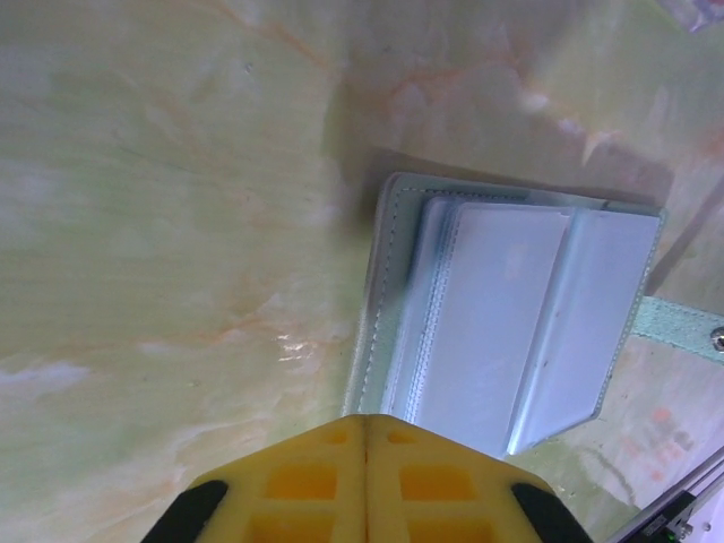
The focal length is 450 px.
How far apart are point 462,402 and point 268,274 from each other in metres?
0.075

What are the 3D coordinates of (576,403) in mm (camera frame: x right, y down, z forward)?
(92, 57, 190)

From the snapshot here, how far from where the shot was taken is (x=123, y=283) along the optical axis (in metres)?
0.078

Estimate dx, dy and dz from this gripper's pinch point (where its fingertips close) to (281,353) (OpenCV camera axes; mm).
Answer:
(-20, -11, 7)

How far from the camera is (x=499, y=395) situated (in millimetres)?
147

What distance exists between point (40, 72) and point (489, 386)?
0.133m

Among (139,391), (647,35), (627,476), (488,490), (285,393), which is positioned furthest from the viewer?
(627,476)

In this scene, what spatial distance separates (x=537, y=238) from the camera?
0.130 metres

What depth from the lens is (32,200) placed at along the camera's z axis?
0.219 ft

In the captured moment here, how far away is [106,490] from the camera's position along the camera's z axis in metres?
0.088

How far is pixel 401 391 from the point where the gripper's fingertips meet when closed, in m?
0.024

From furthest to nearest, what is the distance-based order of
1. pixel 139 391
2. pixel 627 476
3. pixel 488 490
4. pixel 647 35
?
pixel 627 476
pixel 647 35
pixel 139 391
pixel 488 490

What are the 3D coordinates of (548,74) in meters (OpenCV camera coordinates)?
(0.053, -0.056, 0.126)

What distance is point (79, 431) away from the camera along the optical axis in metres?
0.081

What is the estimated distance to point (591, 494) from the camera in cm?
27.3

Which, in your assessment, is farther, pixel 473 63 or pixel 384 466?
pixel 473 63

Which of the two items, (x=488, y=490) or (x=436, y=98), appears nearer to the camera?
(x=488, y=490)

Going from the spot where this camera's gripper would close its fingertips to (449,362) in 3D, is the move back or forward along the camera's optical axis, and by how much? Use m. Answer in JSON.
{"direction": "forward", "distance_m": 0.029}

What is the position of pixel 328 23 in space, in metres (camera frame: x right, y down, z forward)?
(-0.006, -0.048, 0.085)

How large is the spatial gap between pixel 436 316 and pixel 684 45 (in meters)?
0.150

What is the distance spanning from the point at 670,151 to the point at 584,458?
16.5 centimetres

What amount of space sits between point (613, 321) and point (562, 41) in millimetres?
117

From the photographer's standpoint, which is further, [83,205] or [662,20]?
[662,20]

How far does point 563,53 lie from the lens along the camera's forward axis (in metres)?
0.127

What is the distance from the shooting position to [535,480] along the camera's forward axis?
0.215 feet

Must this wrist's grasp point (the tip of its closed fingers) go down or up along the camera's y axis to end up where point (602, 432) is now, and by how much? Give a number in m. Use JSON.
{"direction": "down", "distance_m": 0.061}

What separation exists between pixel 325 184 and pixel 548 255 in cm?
7.9
